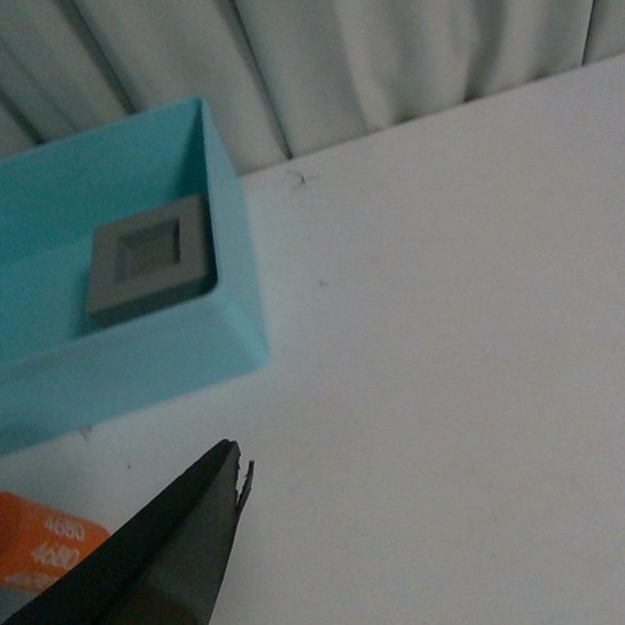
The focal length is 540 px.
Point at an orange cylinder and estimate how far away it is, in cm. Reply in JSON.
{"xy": [28, 540], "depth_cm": 29.3}
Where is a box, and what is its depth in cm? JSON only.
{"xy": [107, 359], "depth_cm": 34.7}
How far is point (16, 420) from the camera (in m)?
0.37
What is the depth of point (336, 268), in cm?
46.1
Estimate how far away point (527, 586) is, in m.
0.30
